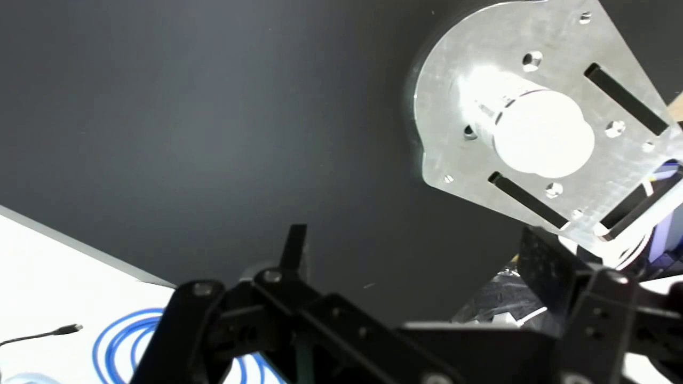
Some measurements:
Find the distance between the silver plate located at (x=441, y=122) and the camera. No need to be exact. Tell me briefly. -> Somewhere near 333 millimeters.
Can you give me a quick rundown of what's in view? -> A dark, flat surface fills most of the frame, with a slotted silver metal plate and a shiny cylindrical part at the upper right. Black gripper parts run along the bottom edge. Blue cable is coiled on a white surface at the lower left, and there's some clutter at the right edge.
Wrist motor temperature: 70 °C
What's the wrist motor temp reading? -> The wrist motor is at 70 °C.
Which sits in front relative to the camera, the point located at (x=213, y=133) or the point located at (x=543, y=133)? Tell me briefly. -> The point located at (x=543, y=133), by the look of it.
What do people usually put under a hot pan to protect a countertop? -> A trivet
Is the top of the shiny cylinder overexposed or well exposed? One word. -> Overexposed
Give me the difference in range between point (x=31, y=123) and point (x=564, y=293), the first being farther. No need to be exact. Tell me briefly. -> by 219 millimeters
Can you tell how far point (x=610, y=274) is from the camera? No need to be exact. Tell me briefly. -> 117 millimeters or so.
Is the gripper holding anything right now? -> No, there's nothing visible between its fingers.
